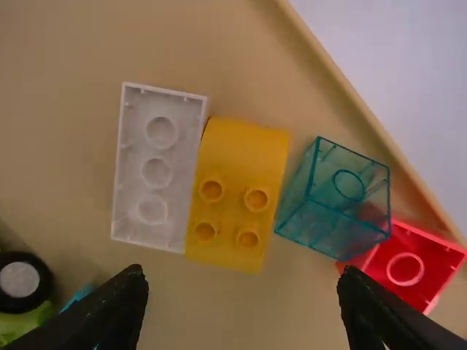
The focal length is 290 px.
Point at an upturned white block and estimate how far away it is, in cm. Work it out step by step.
Location: (157, 168)
Edge pixels: (140, 244), (167, 89)
Size in pixels = √((167 - 140)² + (244 - 89)²) = 157 px
Physical size ≈ 6.4 cm
Depth = focal length · physical size / size in pixels = 290 · 6.4 / 157 = 11.8 cm
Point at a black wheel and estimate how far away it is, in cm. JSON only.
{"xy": [21, 283], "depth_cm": 12.6}
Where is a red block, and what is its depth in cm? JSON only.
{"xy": [410, 266], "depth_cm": 10.6}
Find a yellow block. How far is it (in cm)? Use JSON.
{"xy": [236, 196], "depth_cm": 10.2}
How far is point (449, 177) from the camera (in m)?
0.117
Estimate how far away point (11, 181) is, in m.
0.131
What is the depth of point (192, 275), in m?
0.137
